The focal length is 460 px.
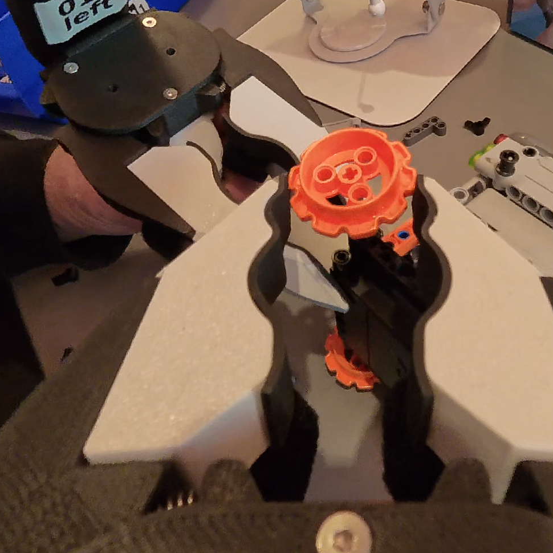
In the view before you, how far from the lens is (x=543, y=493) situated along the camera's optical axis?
0.186ft

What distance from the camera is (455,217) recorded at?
104 mm

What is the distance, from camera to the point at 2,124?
1.640 feet

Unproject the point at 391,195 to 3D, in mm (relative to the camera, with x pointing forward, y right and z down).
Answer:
(129, 35, -24)

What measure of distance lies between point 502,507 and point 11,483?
6.0cm

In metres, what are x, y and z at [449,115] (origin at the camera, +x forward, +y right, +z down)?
(0.322, 0.133, -0.124)

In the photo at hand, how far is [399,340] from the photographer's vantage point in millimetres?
164

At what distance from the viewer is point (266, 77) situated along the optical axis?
20.3cm

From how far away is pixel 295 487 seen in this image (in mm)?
237

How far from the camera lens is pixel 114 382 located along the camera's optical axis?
78 millimetres

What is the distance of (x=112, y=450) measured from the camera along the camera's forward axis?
7.0 cm

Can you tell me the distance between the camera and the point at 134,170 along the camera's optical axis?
19.0 cm

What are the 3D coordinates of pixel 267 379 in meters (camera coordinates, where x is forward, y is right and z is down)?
(0.075, 0.000, 0.015)
